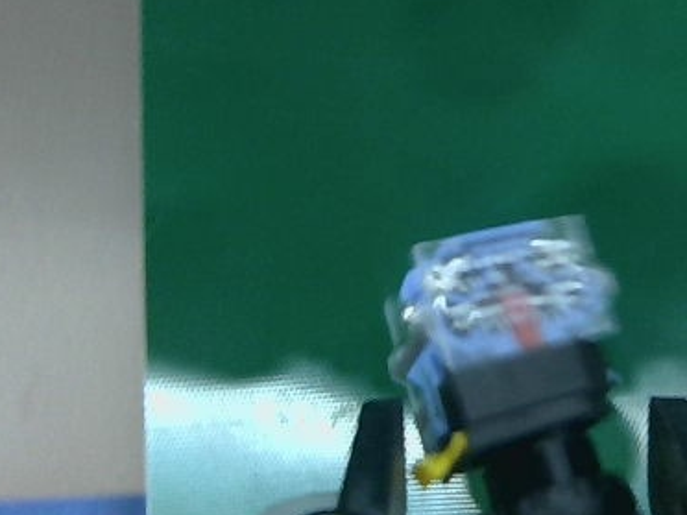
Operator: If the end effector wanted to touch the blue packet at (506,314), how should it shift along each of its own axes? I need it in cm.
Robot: 0.4 to the left / 2.8 up / 0.6 back
